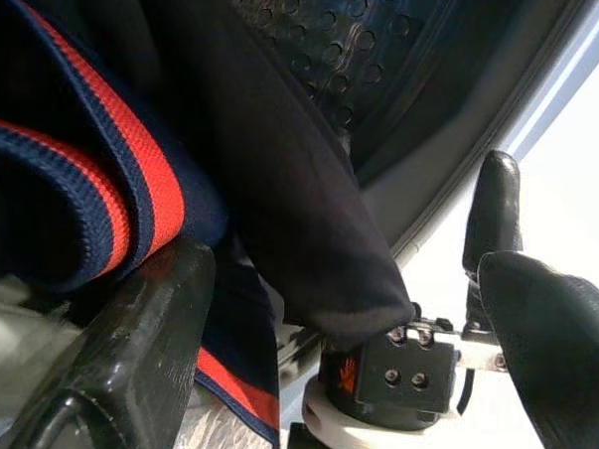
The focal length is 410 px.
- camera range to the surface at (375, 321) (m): 0.145
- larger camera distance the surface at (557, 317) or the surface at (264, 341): surface at (264, 341)
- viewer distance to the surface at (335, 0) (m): 0.457
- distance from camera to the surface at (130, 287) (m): 0.069
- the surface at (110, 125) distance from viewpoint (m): 0.071
